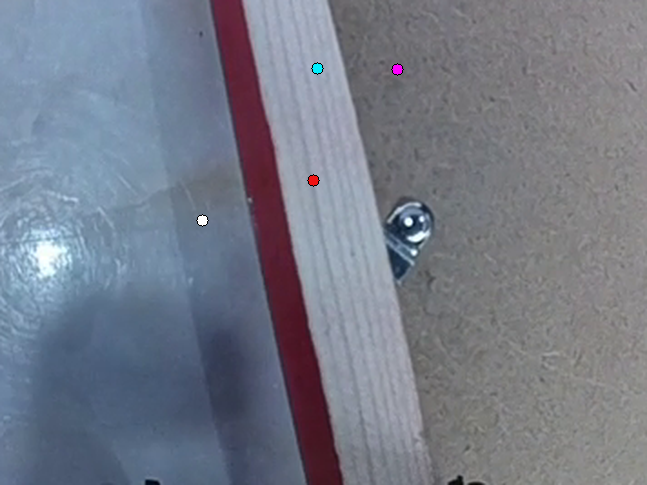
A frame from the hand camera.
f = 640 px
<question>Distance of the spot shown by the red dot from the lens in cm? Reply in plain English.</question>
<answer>10.0 centimetres.</answer>
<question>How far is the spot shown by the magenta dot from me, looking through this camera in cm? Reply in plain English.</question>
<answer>That's 11.8 centimetres.</answer>
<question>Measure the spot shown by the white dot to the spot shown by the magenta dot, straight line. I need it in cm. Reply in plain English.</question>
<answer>Looks like 4.6 centimetres.</answer>
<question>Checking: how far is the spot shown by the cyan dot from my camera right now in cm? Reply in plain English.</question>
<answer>It's roughly 10.3 centimetres from the lens.</answer>
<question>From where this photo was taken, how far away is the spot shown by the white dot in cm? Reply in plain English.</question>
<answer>It's 11.2 centimetres away.</answer>
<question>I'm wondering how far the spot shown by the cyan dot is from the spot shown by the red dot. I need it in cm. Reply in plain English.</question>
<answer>~1.9 centimetres</answer>
